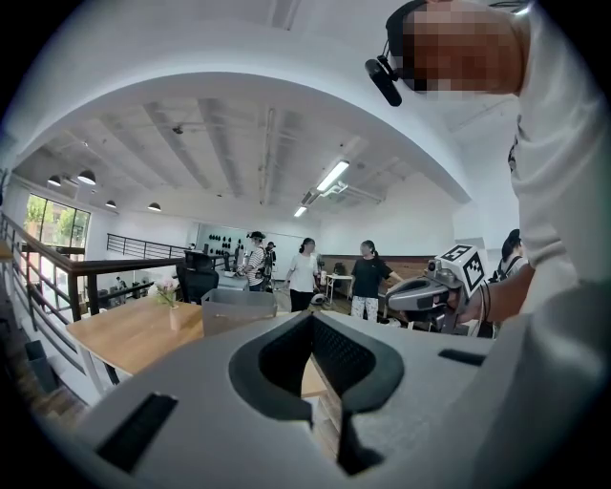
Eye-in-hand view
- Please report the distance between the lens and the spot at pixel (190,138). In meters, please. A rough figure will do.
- About 2.54 m.
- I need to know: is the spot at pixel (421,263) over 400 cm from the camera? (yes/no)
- No.
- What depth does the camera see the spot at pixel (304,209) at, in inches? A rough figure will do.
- About 197 in.
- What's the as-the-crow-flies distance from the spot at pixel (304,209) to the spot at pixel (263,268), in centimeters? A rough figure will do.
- About 324 cm.
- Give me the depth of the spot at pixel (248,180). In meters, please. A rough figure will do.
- About 4.56 m.
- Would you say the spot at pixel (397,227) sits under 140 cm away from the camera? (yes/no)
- No.
